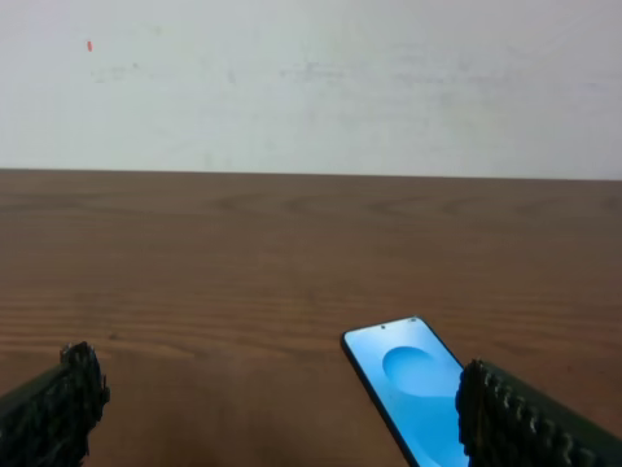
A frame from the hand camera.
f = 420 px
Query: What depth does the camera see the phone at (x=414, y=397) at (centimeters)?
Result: I'd estimate 29.2 centimeters.
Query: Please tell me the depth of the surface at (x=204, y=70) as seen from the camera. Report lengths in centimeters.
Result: I'd estimate 54.5 centimeters.
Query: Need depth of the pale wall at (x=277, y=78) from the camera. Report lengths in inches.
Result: It's about 22.1 inches away.
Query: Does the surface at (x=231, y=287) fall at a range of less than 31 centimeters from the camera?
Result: No
